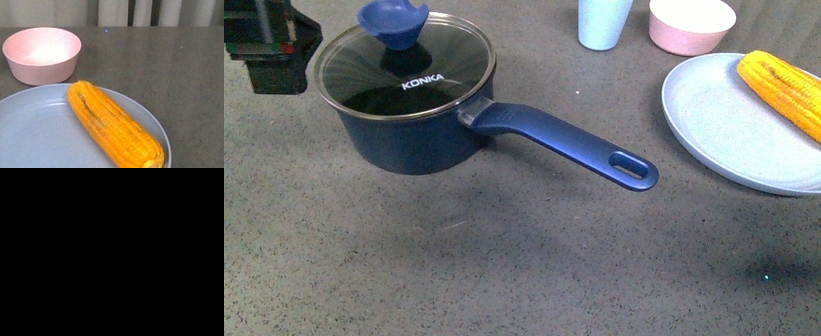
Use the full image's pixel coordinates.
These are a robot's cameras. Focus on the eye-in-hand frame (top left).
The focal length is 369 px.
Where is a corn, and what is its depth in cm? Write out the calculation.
Location: (116, 128)
Opposite edges: (99, 145), (128, 114)
Size in the image = √((128 − 99)² + (145 − 114)²) = 42 px
Real size ≈ 4.7 cm
Distance = focal length × real size / size in the image = 369 × 4.7 / 42 = 41.3 cm
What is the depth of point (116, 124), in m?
0.403
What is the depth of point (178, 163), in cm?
41.7
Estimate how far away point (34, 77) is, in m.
0.537
